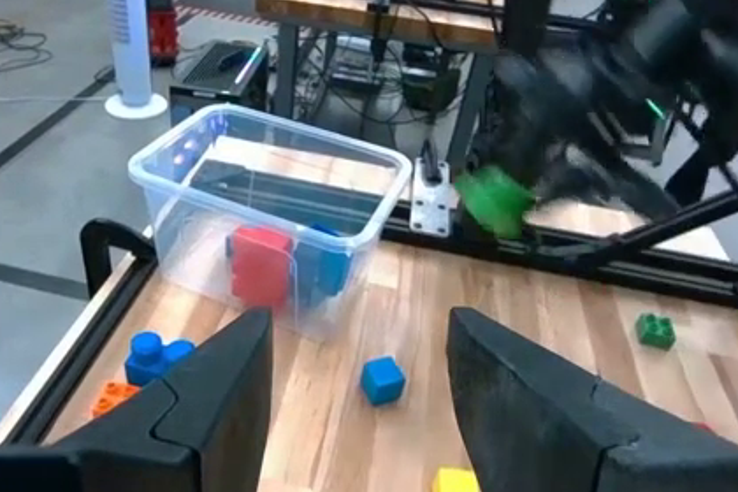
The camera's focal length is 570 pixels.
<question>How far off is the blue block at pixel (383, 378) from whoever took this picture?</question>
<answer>Around 529 mm.</answer>
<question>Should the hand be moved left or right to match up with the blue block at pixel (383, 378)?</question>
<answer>Right.</answer>
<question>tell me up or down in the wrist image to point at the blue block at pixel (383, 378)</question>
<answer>Down.</answer>
